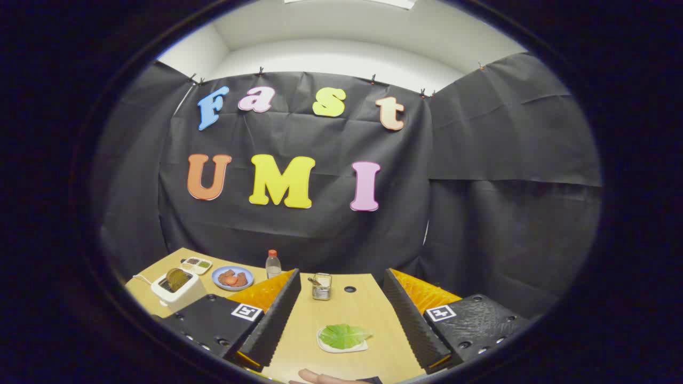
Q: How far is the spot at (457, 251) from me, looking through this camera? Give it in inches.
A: 26.9 inches
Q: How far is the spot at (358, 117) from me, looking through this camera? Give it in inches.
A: 37.0 inches
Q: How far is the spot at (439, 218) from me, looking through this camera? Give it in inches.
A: 33.8 inches
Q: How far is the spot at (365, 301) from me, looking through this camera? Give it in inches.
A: 22.1 inches
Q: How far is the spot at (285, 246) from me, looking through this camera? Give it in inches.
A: 34.7 inches
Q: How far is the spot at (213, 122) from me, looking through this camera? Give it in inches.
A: 29.2 inches
